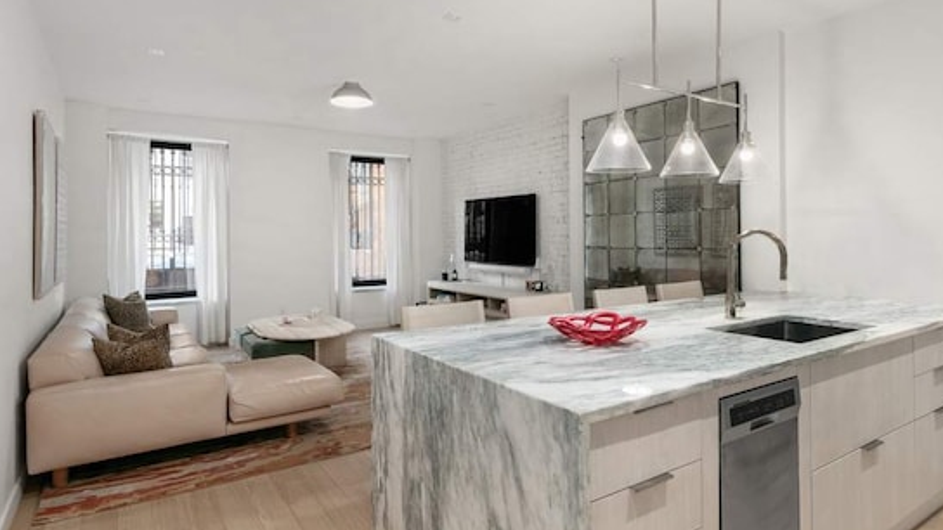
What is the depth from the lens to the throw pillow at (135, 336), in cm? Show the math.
Opposite edges: (107, 334), (170, 335)
True size across the view ~ 36.8 cm
Apparent size = sqrt((170 - 107)**2 + (335 - 334)**2) = 63 px
Focal length ~ 550 px
Depth = focal length * true size / apparent size = 550 * 36.8 / 63 = 321.3 cm
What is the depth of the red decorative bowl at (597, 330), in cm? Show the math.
Opposite edges: (550, 327), (647, 321)
True size across the view ~ 34.9 cm
Apparent size = sqrt((647 - 550)**2 + (327 - 321)**2) = 97 px
Depth = focal length * true size / apparent size = 550 * 34.9 / 97 = 197.9 cm
